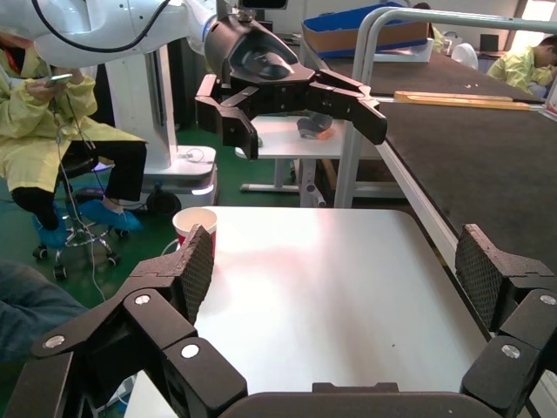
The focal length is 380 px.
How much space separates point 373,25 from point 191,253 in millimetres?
967

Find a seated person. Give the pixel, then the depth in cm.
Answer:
(33,112), 151.3 cm

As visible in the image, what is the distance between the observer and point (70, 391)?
8.0 cm

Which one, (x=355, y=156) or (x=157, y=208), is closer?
(x=355, y=156)

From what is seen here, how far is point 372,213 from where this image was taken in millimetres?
890

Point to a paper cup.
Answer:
[195, 219]

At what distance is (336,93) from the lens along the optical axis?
30.6 centimetres

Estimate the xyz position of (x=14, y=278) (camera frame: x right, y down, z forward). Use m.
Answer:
(-0.844, 0.222, 1.273)

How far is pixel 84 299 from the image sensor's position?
1769 millimetres

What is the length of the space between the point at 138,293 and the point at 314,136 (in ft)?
4.912

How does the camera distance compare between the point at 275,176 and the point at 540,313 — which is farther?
the point at 275,176

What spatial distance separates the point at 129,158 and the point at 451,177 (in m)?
1.512

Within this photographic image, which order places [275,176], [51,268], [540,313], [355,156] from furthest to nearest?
[275,176] > [51,268] > [355,156] > [540,313]

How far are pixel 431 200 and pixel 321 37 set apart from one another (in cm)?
126.2

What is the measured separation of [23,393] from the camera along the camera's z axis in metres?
0.075

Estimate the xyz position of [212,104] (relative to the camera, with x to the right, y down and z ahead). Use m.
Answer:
(-0.046, -0.074, 0.272)

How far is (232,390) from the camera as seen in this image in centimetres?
7.2

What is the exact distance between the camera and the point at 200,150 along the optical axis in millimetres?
2504

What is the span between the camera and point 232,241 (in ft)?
2.649
